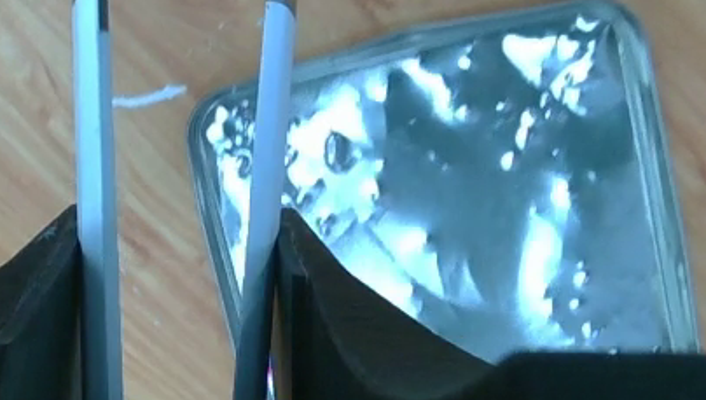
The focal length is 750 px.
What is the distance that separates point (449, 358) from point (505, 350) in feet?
0.909

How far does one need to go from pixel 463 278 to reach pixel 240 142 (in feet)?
0.367

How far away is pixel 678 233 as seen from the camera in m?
0.342

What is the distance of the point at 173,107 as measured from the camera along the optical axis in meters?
0.308

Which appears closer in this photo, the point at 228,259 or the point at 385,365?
the point at 385,365

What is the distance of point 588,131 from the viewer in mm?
330

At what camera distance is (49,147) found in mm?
305

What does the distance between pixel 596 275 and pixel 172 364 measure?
18.7 centimetres

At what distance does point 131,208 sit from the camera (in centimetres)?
31.6

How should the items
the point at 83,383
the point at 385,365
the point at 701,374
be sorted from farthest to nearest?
1. the point at 83,383
2. the point at 385,365
3. the point at 701,374

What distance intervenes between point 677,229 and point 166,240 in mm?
213

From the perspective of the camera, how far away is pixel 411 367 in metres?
0.077

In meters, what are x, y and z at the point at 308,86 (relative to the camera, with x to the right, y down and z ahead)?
(-0.019, -0.047, 0.311)

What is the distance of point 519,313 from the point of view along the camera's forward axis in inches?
13.60

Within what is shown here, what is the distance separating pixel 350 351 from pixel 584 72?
0.883ft

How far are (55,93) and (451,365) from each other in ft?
0.873

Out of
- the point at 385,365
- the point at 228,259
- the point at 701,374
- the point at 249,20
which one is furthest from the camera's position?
the point at 228,259

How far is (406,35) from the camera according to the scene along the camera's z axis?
31.0 cm

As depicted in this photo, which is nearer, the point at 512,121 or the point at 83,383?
the point at 83,383

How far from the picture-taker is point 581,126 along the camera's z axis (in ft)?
1.079

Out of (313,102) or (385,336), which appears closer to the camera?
(385,336)

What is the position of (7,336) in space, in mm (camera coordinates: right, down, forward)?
(-38, 15, 79)

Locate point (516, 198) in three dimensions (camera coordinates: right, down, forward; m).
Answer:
(0.066, -0.002, 0.333)
